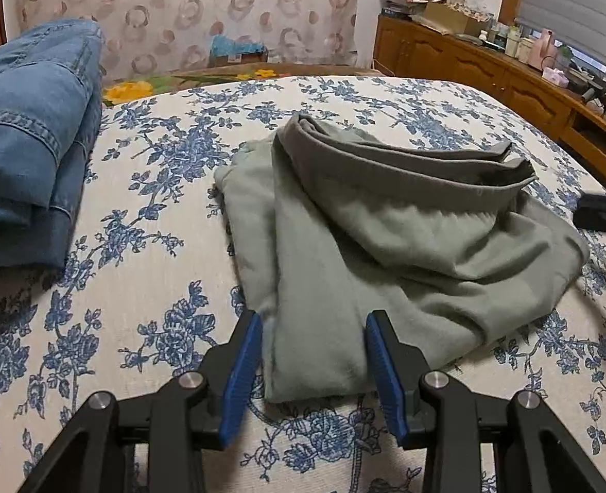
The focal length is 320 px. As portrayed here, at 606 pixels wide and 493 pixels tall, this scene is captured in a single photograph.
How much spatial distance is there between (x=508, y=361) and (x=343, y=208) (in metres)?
0.111

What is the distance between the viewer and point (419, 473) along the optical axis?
0.092 metres

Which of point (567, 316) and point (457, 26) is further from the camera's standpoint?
point (457, 26)

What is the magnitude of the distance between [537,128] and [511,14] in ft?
3.063

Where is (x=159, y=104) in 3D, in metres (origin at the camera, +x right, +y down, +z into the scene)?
(-0.151, -0.146, 0.282)

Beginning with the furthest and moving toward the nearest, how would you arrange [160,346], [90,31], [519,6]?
[519,6] > [90,31] > [160,346]

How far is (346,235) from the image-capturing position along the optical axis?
0.142 metres

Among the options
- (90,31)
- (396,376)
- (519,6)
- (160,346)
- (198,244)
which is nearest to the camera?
(396,376)

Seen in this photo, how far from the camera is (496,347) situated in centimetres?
12.9

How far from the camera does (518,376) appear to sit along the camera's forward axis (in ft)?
0.388

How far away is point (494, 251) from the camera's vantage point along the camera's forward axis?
138 millimetres

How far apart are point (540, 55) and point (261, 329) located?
1.762 metres

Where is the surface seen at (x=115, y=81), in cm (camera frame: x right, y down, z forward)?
(-118.5, -101.4, 152.2)

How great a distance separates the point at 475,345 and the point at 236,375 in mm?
102

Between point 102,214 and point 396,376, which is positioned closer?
point 396,376

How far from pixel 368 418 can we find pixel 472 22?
1.948m

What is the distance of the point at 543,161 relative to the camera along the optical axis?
10.90 inches

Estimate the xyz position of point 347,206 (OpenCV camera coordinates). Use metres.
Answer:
(0.019, -0.017, 0.131)

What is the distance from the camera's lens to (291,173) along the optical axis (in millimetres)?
145

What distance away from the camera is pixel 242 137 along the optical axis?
0.239 meters

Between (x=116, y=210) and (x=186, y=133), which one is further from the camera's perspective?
(x=186, y=133)

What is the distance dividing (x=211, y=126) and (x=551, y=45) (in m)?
1.720

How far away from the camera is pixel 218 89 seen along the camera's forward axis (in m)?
0.310
